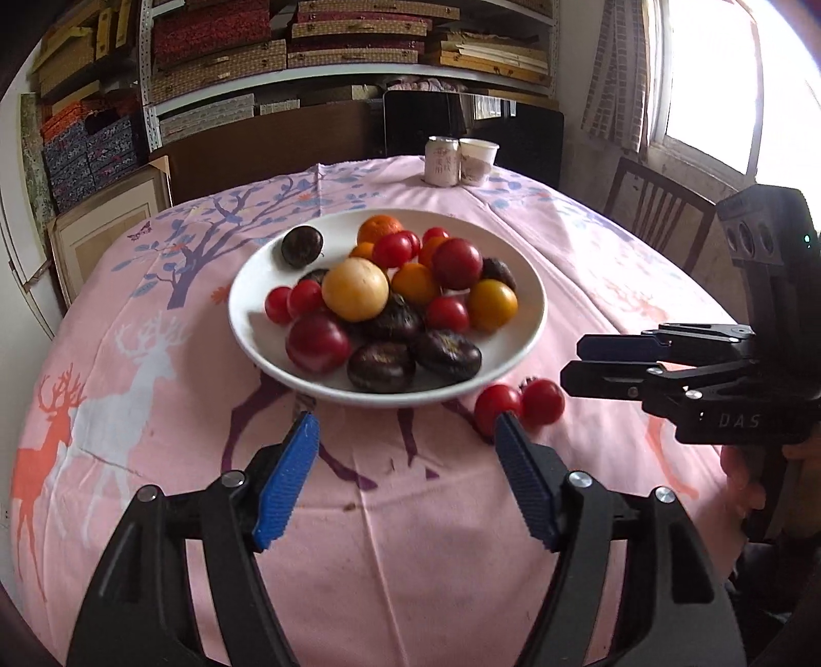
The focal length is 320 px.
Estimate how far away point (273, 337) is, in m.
0.219
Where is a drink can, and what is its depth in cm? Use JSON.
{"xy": [441, 160], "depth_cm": 49.2}
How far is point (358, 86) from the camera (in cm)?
99.8
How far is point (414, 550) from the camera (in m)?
0.131
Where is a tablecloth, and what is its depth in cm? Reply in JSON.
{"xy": [410, 553], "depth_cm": 13.0}
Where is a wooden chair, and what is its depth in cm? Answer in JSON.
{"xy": [656, 216], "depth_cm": 67.7}
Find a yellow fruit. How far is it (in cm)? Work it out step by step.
Pixel: (354, 289)
Edges: (329, 270), (383, 309)
Size in the image = √((383 - 329)² + (309 - 270)²) = 67 px
Real size ≈ 4.2 cm
Depth = focal length · real size / size in the image = 320 · 4.2 / 67 = 20.1 cm
